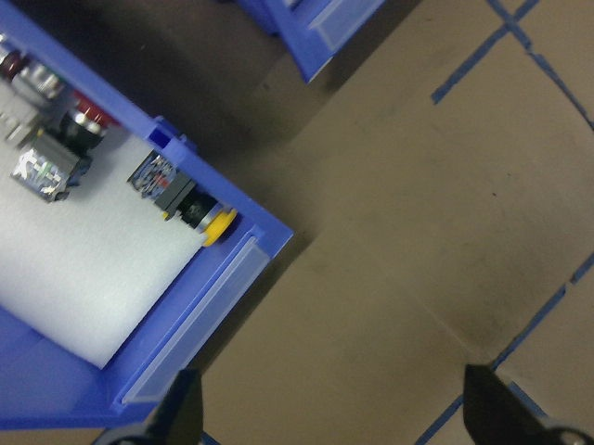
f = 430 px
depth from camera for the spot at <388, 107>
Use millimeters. 382 millimeters
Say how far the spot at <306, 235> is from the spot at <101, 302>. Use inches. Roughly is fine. 7 inches
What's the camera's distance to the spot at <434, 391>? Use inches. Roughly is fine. 17 inches
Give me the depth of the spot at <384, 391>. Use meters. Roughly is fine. 0.42 meters
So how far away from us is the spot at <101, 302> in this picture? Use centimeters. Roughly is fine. 35 centimeters
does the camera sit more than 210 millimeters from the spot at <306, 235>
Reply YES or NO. YES
